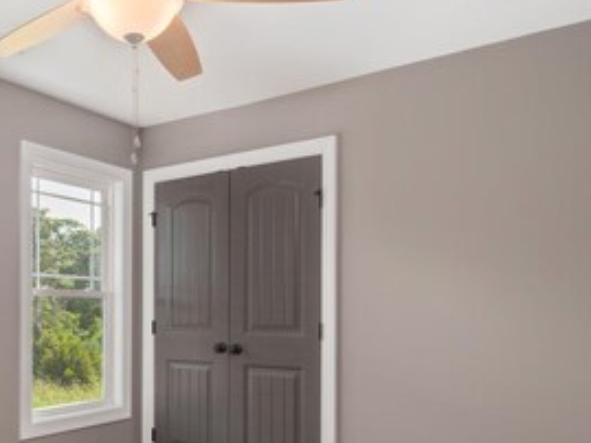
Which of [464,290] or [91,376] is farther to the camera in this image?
[91,376]

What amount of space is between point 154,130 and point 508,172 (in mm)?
2277

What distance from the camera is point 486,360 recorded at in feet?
10.5

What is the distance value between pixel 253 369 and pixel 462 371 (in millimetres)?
1199

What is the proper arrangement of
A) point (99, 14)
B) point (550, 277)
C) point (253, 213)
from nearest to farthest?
1. point (99, 14)
2. point (550, 277)
3. point (253, 213)

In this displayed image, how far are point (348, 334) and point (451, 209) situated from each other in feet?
2.77

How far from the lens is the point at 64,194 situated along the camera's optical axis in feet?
12.5

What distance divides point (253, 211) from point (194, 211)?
442mm

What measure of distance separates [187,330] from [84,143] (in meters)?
1.40

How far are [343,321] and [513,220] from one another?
0.98 metres

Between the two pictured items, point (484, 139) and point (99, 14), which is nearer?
point (99, 14)

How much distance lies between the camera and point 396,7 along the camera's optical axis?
9.63 feet

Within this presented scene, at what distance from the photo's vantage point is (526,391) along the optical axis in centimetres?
309

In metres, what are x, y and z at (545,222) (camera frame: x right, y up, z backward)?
(1.12, -0.04, -3.18)

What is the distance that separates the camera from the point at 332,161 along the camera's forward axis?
3680 millimetres

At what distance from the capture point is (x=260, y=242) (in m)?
3.81

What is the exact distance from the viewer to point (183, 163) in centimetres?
415

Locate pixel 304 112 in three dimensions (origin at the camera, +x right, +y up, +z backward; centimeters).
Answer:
(1, 62, -383)

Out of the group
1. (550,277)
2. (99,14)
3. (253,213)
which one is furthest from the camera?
(253,213)

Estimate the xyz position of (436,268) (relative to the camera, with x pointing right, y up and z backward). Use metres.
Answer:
(0.69, -0.27, -3.37)

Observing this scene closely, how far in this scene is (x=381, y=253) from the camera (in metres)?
3.52

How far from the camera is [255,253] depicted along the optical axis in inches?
150

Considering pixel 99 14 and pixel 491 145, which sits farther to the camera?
pixel 491 145
